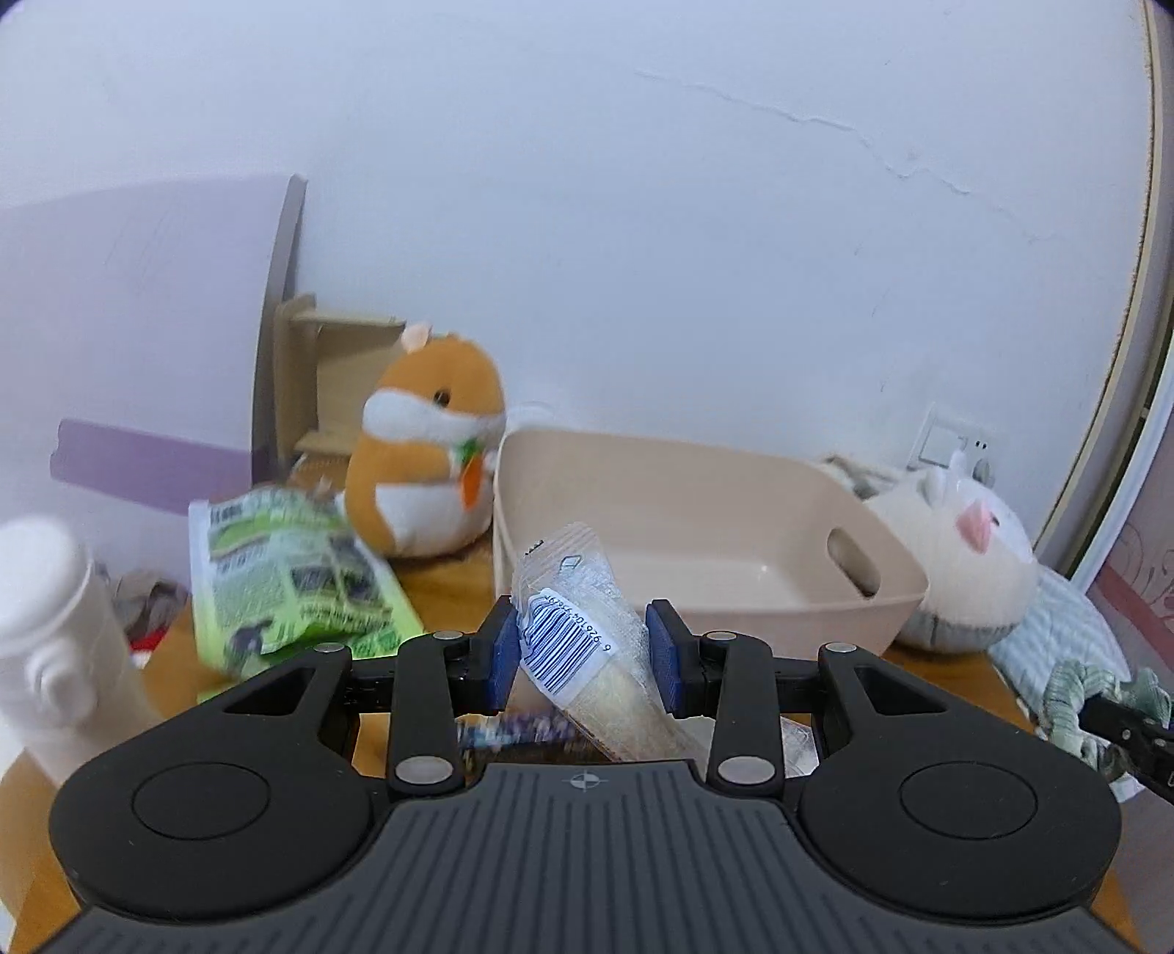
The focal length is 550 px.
For the slowest grab of the green snack bag near (293,573), should the gripper parked at the right or left edge of the picture be used? Return JSON. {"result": "right"}
Suppose the green snack bag near (293,573) gets nudged to the right in the picture; would it end up more centred? Return JSON. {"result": "yes"}
